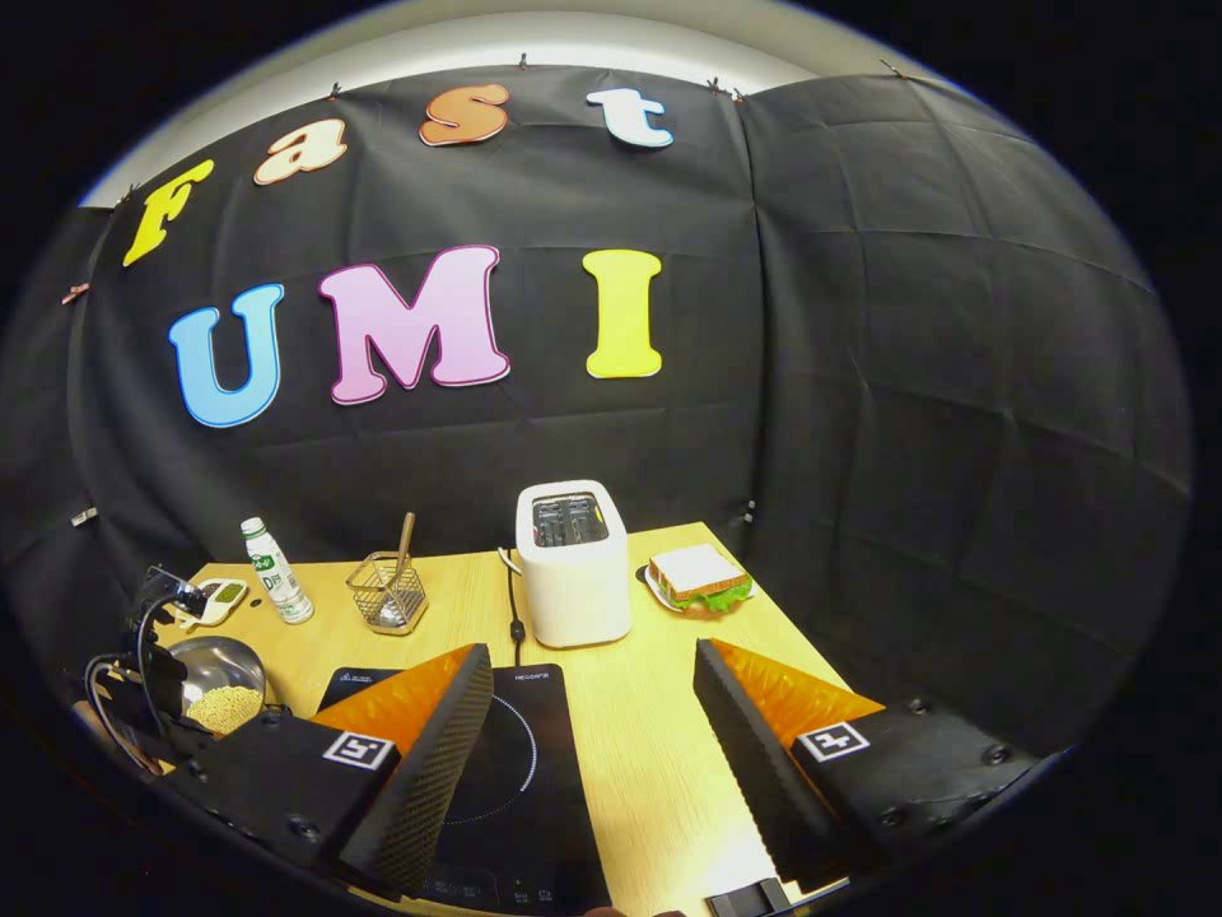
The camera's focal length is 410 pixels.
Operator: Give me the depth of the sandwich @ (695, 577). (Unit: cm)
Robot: 51.6 cm
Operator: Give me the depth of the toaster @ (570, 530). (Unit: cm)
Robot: 49.3 cm
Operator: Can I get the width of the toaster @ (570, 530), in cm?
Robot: 11.8 cm
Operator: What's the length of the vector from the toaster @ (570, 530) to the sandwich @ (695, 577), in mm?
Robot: 184 mm
